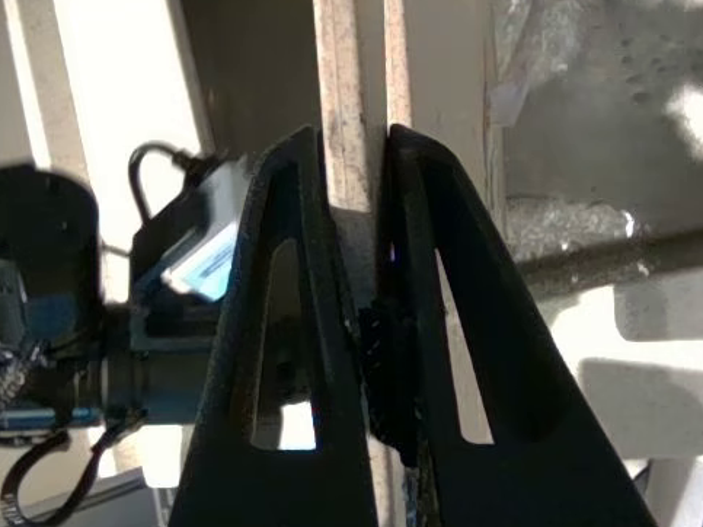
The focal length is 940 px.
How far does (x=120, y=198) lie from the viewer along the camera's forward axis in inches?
35.97

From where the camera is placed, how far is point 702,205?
734 millimetres

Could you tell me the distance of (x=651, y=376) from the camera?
58.0 centimetres

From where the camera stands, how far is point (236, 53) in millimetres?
912

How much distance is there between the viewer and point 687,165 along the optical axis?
2.434 feet

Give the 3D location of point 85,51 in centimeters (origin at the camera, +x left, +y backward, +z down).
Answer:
(27.7, -94.1, -22.0)

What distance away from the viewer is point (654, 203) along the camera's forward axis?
76.3 centimetres

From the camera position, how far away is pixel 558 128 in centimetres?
81.4

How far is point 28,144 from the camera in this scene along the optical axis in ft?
3.090

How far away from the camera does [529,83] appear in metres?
0.833
